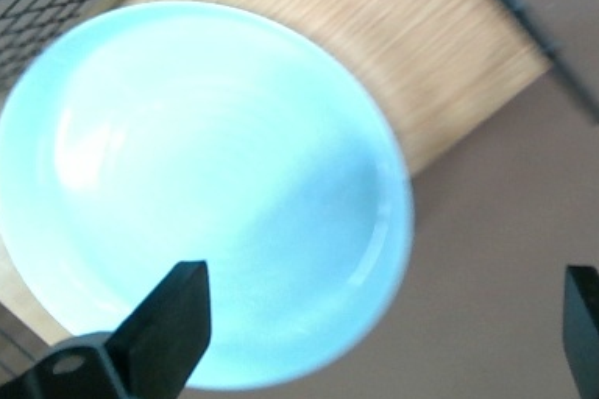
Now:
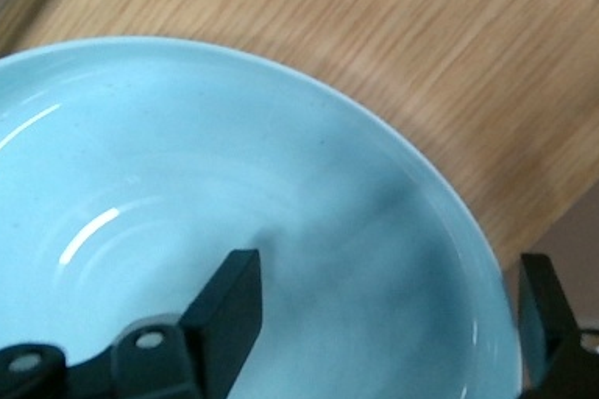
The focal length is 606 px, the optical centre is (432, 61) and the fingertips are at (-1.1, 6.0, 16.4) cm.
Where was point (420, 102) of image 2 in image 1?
[372, 64]
